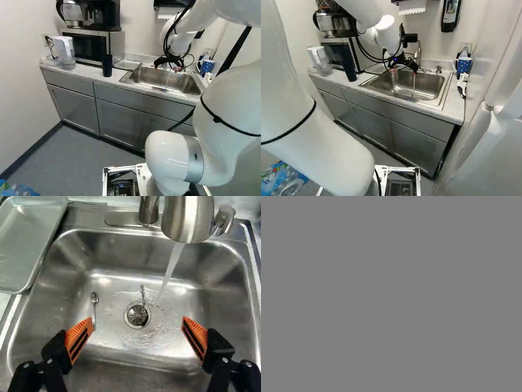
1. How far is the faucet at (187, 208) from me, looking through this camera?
9.8cm
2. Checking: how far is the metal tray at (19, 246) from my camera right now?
32.4cm
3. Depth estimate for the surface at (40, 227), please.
33.8cm
